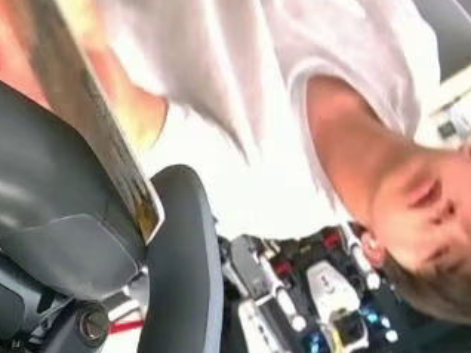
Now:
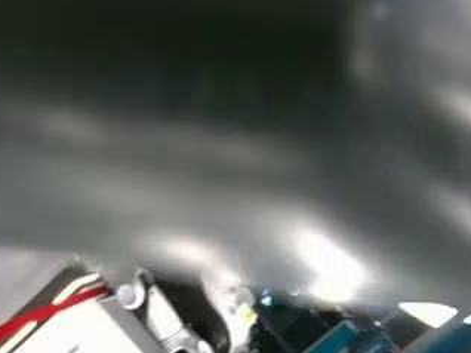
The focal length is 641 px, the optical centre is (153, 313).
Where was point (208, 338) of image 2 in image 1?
out of view
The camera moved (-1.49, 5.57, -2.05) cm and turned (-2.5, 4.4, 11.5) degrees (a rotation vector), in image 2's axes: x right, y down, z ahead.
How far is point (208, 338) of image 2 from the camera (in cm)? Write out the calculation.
Match in image 1: out of view, so can't triangulate
Depth by eye ≈ 206.5 cm
